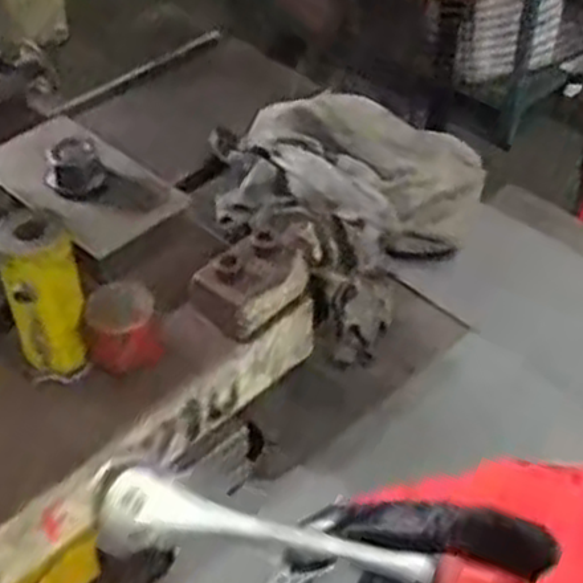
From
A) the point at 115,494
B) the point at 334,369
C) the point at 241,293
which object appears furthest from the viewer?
the point at 334,369

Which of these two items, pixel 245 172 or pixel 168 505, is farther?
pixel 245 172

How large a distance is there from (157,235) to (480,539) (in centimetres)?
34.8

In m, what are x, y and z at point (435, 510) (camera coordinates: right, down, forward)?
(0.054, 0.082, 0.374)

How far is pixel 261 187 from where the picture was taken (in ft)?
2.84

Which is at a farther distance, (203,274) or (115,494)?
(203,274)

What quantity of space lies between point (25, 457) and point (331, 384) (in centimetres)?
27.6

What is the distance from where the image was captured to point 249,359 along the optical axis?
594mm

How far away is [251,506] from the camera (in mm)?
647

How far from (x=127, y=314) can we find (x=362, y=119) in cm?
40.6

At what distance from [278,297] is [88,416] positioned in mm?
129

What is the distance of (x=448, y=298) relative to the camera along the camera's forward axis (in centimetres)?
79.5

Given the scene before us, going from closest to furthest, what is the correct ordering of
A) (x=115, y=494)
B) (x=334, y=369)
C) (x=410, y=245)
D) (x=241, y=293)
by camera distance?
1. (x=115, y=494)
2. (x=241, y=293)
3. (x=334, y=369)
4. (x=410, y=245)

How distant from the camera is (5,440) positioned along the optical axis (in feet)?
1.73

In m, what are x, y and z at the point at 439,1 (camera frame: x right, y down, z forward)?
(0.407, -0.796, 2.617)

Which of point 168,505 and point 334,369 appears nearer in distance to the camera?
point 168,505

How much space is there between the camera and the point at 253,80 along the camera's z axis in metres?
1.03

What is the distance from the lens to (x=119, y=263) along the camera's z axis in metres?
0.64

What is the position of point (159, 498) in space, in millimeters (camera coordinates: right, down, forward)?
(-45, 70, 335)

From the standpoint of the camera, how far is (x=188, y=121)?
1019 millimetres

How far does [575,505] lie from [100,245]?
1.205 ft

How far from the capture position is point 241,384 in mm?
598

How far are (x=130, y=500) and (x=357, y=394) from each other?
0.42 metres
